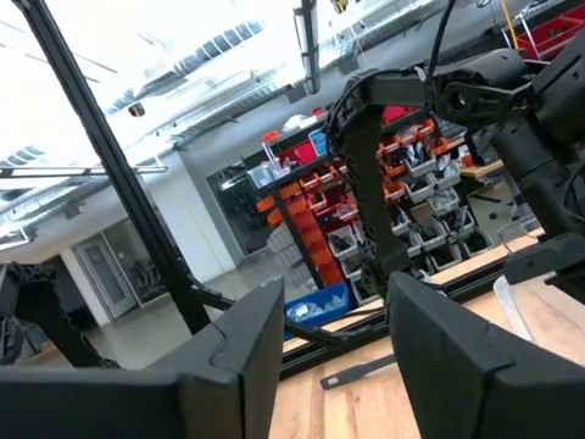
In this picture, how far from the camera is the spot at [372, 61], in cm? roughly 490.9 cm
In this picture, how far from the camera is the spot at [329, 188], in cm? roughly 265.4 cm
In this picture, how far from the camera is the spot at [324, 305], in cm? roughly 244.4 cm
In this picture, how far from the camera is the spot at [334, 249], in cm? roughly 246.4 cm
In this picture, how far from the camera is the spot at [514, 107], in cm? roughly 33.9 cm
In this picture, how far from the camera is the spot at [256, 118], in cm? roughly 534.8 cm
